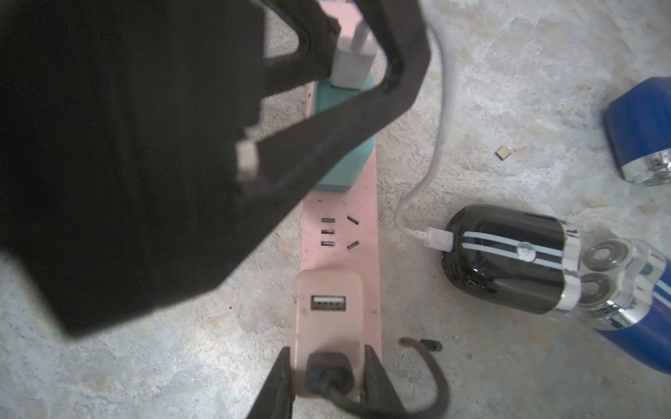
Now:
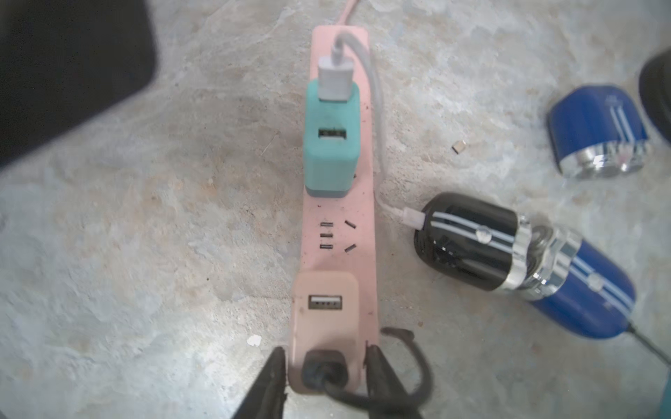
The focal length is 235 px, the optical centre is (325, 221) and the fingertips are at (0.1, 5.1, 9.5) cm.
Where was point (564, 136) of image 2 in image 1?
[627, 135]
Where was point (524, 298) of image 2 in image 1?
[593, 327]
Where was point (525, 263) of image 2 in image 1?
[582, 281]
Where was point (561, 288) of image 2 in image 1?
[645, 318]
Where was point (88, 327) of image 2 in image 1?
[104, 363]
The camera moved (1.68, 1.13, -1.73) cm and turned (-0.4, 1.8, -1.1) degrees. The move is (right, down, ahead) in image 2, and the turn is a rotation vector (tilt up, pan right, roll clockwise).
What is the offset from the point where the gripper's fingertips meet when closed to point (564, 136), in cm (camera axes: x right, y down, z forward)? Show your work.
Match in image 1: (627, 135)
Lens distortion: small
With the camera's turn undone = (627, 135) rotated by (0.4, -1.8, 1.1) degrees = (610, 142)
Shift in x = 610 - 564 = 46 px
Pixels from centre = 610 - 325 = 285 px
Depth = (focal length * move right - pixels from centre * move ahead) / shift = (235 * 1.68 - 285 * (-1.73)) / 46 = (394.8 - (-493.05)) / 46 = 887.85 / 46 = 19.3 cm
Right of the camera ≈ 19.7 cm
Down from the camera ≈ -6.6 cm
From the fingertips = (right, down, depth) - fingertips = (19.7, -6.6, 19.3) - (0.1, 5.1, 9.5) = (19.6, -11.7, 9.8) cm
If I closed now, would that point be between the fingertips? no
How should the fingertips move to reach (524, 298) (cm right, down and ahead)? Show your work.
Match in image 1: (593, 327)
Lens distortion: small
With the camera's turn undone = (593, 327) rotated by (0.4, -1.8, 1.1) degrees = (574, 326)
Shift in x = 574 - 524 = 50 px
Pixels from centre = 574 - 325 = 249 px
Depth = (focal length * move right - pixels from centre * move ahead) / shift = (235 * 1.68 - 249 * (-1.73)) / 50 = (394.8 - (-430.77)) / 50 = 825.57 / 50 = 16.5 cm
Right of the camera ≈ 14.1 cm
Down from the camera ≈ 5.0 cm
From the fingertips = (right, down, depth) - fingertips = (14.1, 5.0, 16.5) - (0.1, 5.1, 9.5) = (14.0, -0.1, 7.0) cm
If I closed now, would that point be between the fingertips? no
